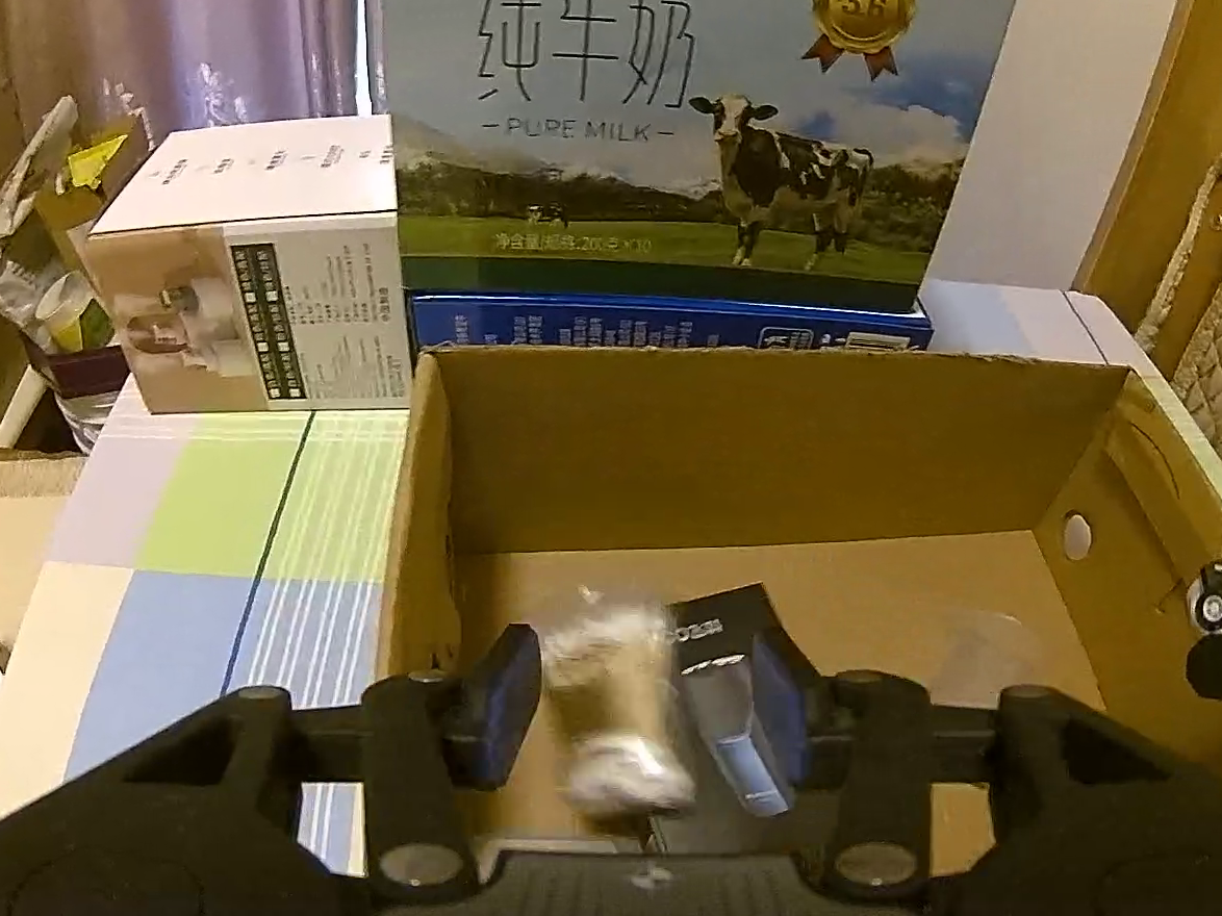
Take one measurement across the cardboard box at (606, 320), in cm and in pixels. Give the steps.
True size ≈ 27.8 cm
Edges: (411, 320), (929, 322)
Apparent size = √((929 - 411)² + (322 - 320)²) = 518 px
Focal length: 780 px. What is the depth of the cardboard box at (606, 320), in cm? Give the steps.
Depth = focal length × true size / apparent size = 780 × 27.8 / 518 = 41.9 cm
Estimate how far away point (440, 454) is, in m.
0.27
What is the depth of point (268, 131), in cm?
40.7
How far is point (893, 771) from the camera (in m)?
0.08
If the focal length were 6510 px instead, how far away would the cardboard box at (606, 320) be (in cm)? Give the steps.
Depth = focal length × true size / apparent size = 6510 × 27.8 / 518 = 349.4 cm
